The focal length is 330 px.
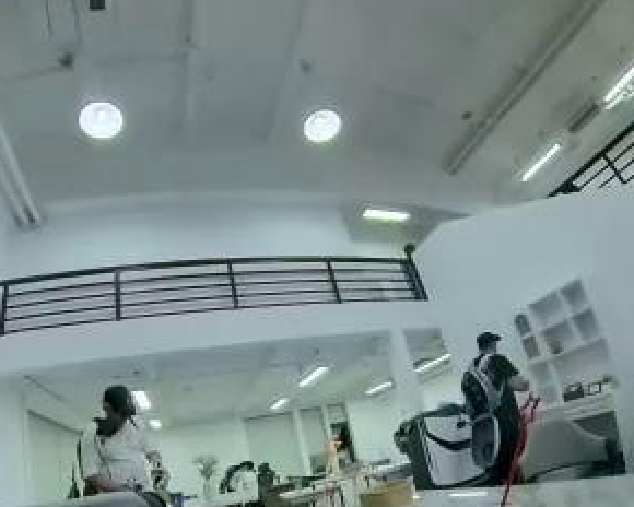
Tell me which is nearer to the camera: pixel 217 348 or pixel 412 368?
pixel 217 348

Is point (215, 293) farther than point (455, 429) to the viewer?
Yes

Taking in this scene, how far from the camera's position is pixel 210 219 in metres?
4.97

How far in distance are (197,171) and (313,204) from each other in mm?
1970

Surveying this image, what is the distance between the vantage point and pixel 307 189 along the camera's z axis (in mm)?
5802

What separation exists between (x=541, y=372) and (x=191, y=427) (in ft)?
18.57

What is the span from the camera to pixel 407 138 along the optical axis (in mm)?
6595

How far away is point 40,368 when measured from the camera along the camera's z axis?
279.9cm

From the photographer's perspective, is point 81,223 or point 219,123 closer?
point 81,223

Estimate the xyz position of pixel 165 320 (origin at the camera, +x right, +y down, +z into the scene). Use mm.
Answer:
(-1774, 707, 3581)

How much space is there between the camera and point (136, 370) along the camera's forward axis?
12.019ft

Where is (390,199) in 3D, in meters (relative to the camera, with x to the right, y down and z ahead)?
(1.344, -1.008, 6.468)

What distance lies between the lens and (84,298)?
138.11 inches

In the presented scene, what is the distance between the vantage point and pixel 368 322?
14.811 ft

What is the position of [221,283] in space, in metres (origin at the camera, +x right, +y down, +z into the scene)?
(-1.237, 0.350, 4.274)

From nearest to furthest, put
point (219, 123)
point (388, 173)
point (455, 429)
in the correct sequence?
point (455, 429), point (219, 123), point (388, 173)

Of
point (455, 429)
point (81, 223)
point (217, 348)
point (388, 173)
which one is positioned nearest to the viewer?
point (455, 429)

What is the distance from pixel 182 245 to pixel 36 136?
2.67 m

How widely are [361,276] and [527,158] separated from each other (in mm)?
5246

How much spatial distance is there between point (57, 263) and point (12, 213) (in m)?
1.20

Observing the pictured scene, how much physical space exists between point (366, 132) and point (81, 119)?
14.775 feet

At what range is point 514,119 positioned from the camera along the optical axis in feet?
21.16

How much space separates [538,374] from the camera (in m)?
3.36
